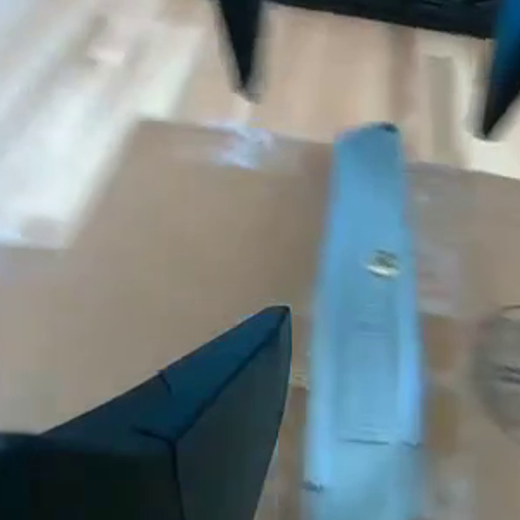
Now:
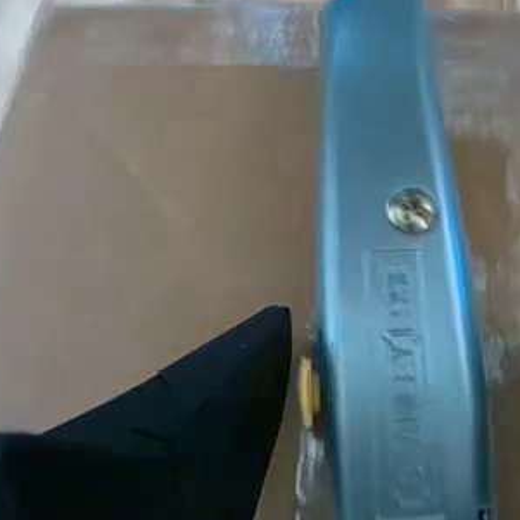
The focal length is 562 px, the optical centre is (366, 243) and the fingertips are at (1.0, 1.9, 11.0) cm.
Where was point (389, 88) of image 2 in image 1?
[380, 192]
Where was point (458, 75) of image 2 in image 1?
[420, 199]
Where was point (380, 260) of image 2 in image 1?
[359, 290]
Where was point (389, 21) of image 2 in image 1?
[379, 155]
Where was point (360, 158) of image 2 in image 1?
[358, 230]
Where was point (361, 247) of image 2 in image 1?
[347, 280]
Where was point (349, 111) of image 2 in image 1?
[353, 202]
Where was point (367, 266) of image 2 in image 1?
[349, 292]
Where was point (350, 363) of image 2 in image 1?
[332, 351]
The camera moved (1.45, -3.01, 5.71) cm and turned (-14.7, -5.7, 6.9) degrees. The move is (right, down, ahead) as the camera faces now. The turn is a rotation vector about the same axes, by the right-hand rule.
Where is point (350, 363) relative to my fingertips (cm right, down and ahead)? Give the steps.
Same point in image 1: (332, 351)
Lens distortion: small
Without the rotation = (332, 351) rotated by (14.7, 5.7, -6.9) degrees = (393, 206)
Shift in y = 206 - 363 = -157 px
Pixels from centre = 206 - 243 = -37 px
Depth = (focal length × move down - pixels from centre × move ahead) / shift = (562 × (-3.01) - (-37) × 5.71) / (-157) = (-1691.62 - (-211.27)) / (-157) = -1480.35 / (-157) = 9.4 cm
Right of the camera = (x - centre x) × depth / focal length = (350 - 366) × 9.4 / 562 = -0.3 cm
Down from the camera = (y - centre y) × depth / focal length = (363 - 243) × 9.4 / 562 = 2.0 cm
Offset = (right, down, depth) - fingertips = (-0.3, 2.0, 9.4) - (1.0, 1.9, 11.0) = (-1.3, 0.1, -1.6) cm
If I closed now, would that point be between the fingertips? yes
